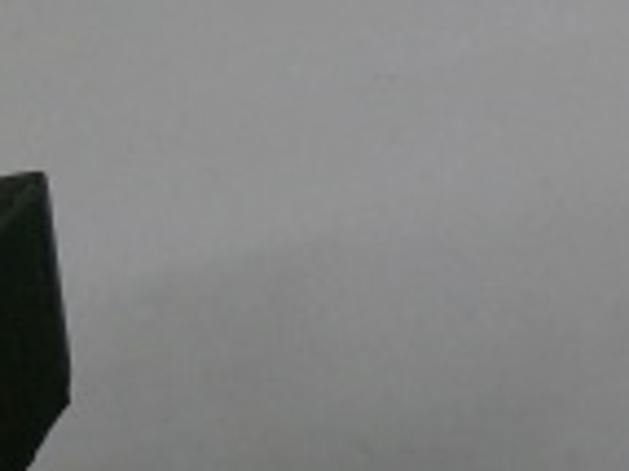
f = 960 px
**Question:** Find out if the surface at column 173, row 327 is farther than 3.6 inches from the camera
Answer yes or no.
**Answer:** Yes.

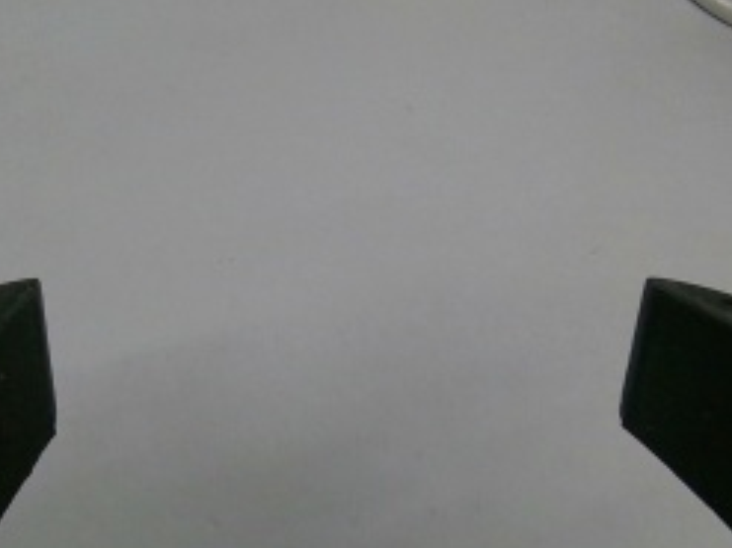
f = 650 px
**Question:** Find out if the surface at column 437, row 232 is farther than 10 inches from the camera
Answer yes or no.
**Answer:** No.

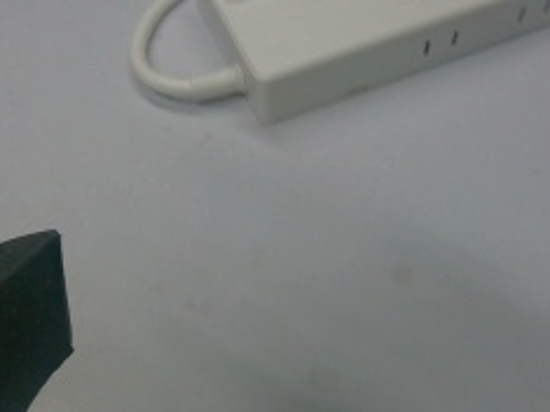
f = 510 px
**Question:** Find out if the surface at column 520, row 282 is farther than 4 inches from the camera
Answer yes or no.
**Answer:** Yes.

